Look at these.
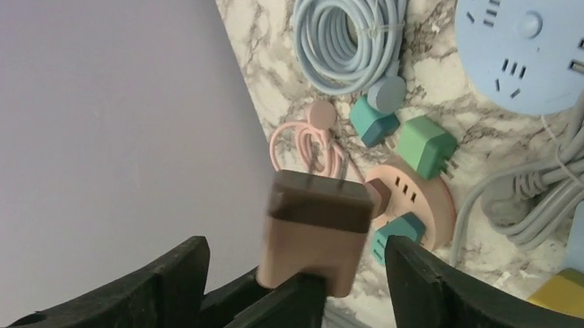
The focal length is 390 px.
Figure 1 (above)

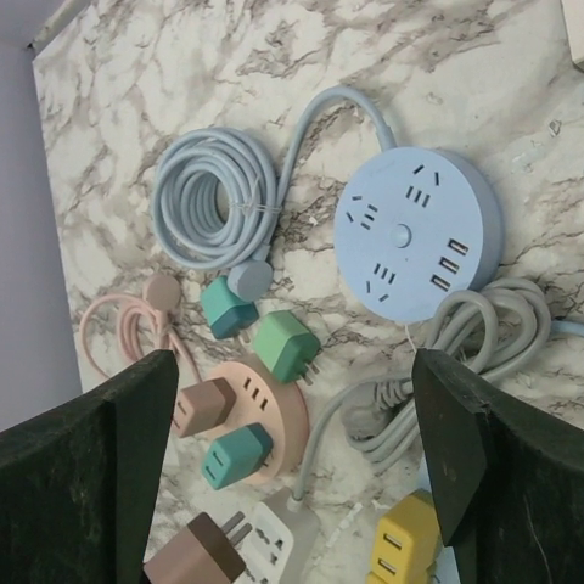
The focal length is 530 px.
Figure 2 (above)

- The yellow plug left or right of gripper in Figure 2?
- right
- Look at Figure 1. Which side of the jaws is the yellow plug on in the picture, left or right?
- right
